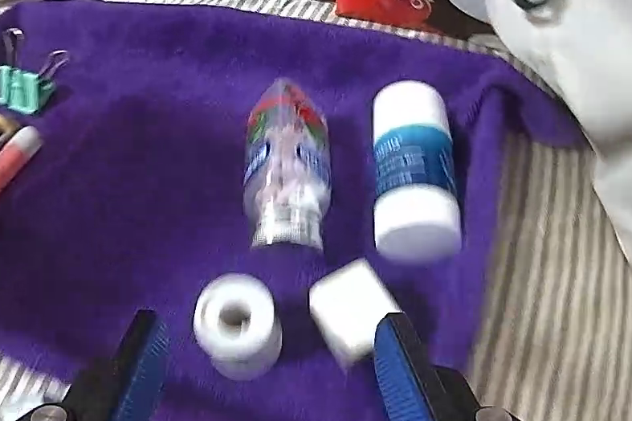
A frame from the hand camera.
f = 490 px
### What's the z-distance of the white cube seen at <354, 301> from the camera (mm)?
Somewhere near 173 millimeters.

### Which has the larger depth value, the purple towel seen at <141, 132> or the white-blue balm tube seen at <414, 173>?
The purple towel is further.

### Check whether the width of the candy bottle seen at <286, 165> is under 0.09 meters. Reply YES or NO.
YES

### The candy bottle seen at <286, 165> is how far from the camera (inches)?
Roughly 7.9 inches.

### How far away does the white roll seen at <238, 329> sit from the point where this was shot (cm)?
Looks like 17.2 centimeters.

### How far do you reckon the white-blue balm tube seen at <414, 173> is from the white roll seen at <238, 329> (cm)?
I get 9.2 centimeters.

